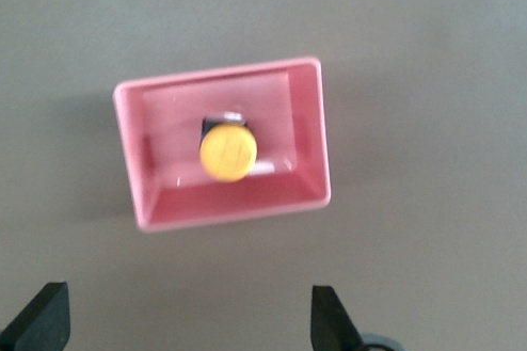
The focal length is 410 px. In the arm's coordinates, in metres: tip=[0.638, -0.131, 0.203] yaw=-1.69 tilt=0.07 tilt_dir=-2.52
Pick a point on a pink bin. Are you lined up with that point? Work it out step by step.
Pink bin: pixel (276, 95)
Spot straight below the gripper: (196, 174)
Offset right in the picture: about 0.071 m
Offset up in the picture: about 0.069 m
Picture right, in the arm's axes = (cos(yaw), sin(yaw)) = (cos(-1.69), sin(-1.69)) = (-0.119, -0.993)
Picture up, in the arm's axes = (-sin(yaw), cos(yaw)) = (0.993, -0.119)
Move = offset right * picture right + offset up * picture up = 0.071 * (-0.119, -0.993) + 0.069 * (0.993, -0.119) = (0.060, -0.079) m
Target = tip + move = (0.638, -0.131) + (0.060, -0.079) = (0.698, -0.210) m
Length of the move = sqrt(0.060^2 + (-0.079)^2) = 0.099 m
Lined up (within 0.02 m)? 0.099 >= 0.02, so no
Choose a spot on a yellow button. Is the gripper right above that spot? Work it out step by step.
Yellow button: pixel (229, 144)
Spot straight below the gripper: (196, 174)
Offset right in the picture: about 0.024 m
Offset up in the picture: about 0.040 m
Picture right, in the arm's axes = (cos(yaw), sin(yaw)) = (cos(-1.69), sin(-1.69)) = (-0.119, -0.993)
Picture up, in the arm's axes = (-sin(yaw), cos(yaw)) = (0.993, -0.119)
Move = offset right * picture right + offset up * picture up = 0.024 * (-0.119, -0.993) + 0.040 * (0.993, -0.119) = (0.037, -0.029) m
Target = tip + move = (0.638, -0.131) + (0.037, -0.029) = (0.675, -0.160) m
Length of the move = sqrt(0.037^2 + (-0.029)^2) = 0.047 m
Lined up (within 0.02 m)? 0.047 >= 0.02, so no
